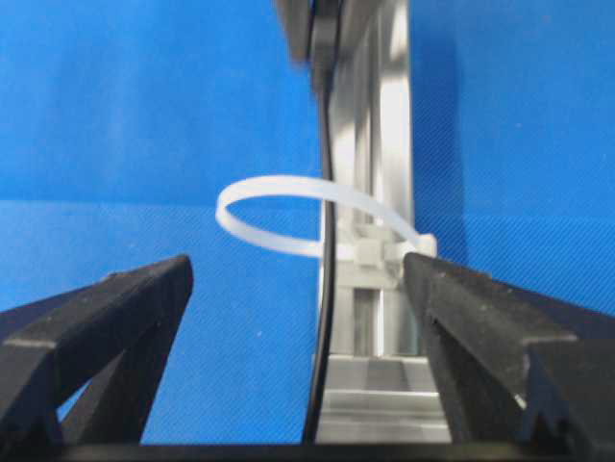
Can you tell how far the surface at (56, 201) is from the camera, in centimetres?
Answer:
23.6
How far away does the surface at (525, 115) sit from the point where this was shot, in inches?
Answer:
9.5
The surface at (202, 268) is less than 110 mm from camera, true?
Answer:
nope
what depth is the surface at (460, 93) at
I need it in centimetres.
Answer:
24.5
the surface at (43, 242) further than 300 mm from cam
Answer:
nope
